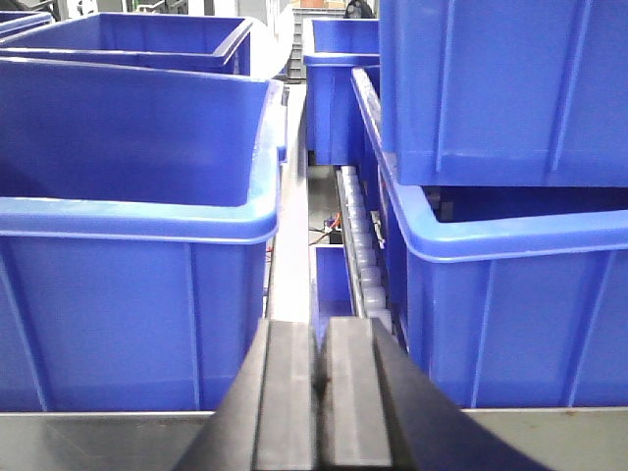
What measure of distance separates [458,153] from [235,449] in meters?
0.278

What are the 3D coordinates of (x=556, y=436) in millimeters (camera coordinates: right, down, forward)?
(169, 150, 332)

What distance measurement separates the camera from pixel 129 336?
0.987 ft

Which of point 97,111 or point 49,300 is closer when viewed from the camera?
point 49,300

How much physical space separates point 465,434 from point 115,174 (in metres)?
0.580

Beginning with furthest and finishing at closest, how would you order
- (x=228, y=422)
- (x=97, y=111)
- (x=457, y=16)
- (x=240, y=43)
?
(x=240, y=43) > (x=97, y=111) > (x=457, y=16) > (x=228, y=422)

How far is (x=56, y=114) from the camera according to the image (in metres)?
0.550

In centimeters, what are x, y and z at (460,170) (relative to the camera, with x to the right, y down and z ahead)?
(9.9, -3.2, 32.0)

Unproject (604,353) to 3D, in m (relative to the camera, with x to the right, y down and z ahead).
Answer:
(0.192, 0.089, 0.315)

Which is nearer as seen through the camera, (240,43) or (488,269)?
(488,269)

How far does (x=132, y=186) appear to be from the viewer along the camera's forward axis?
58.9 centimetres

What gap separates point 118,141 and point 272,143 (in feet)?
0.921

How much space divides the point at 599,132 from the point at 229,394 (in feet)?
1.012

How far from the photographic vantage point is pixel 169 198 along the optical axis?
597 millimetres

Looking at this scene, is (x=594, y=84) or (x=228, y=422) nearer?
(x=228, y=422)

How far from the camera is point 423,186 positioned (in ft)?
1.089

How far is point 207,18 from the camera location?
1029mm

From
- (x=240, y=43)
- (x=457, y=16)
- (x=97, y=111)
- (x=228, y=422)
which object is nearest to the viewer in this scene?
(x=228, y=422)

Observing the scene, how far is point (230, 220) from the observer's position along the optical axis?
0.261 meters

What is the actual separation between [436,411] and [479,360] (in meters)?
0.266

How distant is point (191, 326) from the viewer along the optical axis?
29.6cm

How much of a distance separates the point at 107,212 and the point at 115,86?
33.8cm

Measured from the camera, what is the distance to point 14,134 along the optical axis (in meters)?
0.557
